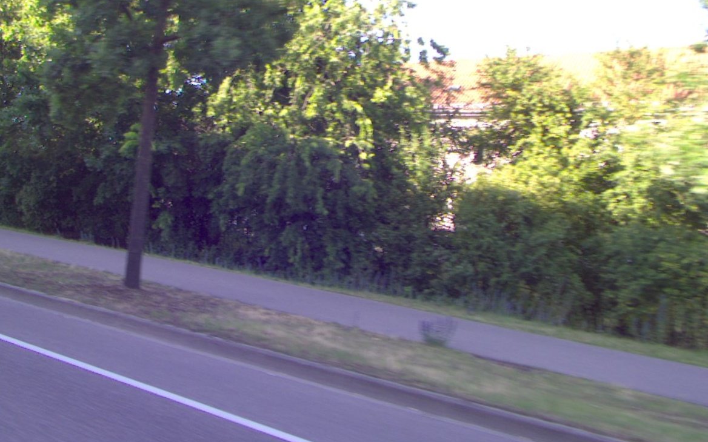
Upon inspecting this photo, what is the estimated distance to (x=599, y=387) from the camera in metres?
7.57

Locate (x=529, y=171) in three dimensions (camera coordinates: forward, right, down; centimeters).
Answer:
(1602, 440, -122)

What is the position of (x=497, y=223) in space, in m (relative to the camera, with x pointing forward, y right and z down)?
(15.06, 3.40, 0.04)

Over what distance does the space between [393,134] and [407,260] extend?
3702mm

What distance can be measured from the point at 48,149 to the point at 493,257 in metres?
13.1

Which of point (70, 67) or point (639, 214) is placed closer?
point (70, 67)

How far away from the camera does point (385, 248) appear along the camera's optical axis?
15882 millimetres

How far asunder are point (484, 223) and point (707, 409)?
774cm

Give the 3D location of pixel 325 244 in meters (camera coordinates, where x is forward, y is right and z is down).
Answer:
(16.01, -0.78, 0.60)

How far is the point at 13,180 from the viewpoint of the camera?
18346mm

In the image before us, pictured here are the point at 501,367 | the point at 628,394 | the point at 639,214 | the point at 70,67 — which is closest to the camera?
the point at 628,394

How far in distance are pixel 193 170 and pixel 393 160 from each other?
7313mm

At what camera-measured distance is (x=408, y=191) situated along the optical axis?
1629 centimetres

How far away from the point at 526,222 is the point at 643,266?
272cm

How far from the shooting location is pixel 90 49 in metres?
8.08

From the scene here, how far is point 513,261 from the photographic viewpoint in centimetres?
1449

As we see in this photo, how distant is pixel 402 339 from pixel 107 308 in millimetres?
4176

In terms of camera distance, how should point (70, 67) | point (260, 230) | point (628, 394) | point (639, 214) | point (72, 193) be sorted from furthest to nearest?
point (72, 193)
point (260, 230)
point (639, 214)
point (70, 67)
point (628, 394)

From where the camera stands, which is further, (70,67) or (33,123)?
(33,123)

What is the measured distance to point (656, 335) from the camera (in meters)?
13.3

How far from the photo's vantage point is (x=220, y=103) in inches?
594

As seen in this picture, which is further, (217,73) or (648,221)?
(648,221)

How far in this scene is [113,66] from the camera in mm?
7860
